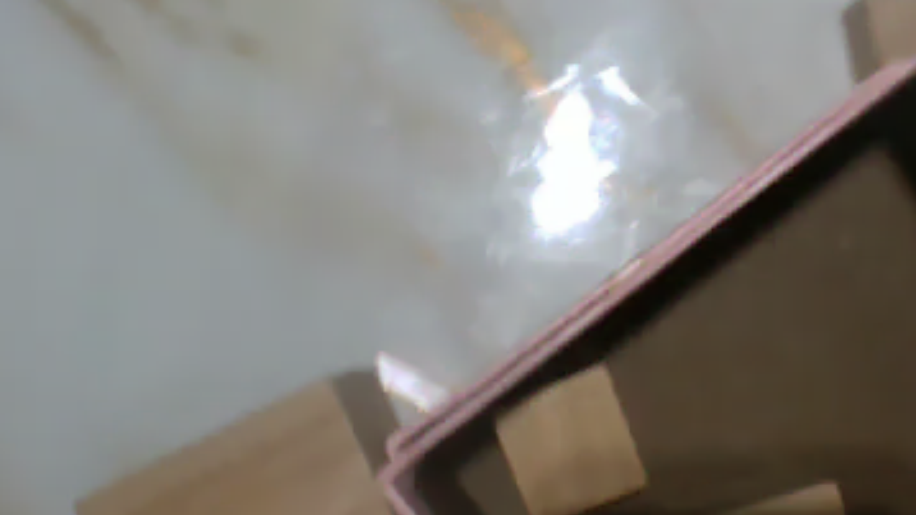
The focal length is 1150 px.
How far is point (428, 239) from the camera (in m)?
0.303
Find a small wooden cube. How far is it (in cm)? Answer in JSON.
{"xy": [569, 441], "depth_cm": 26.6}
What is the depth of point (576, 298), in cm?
30.4
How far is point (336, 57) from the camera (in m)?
0.301
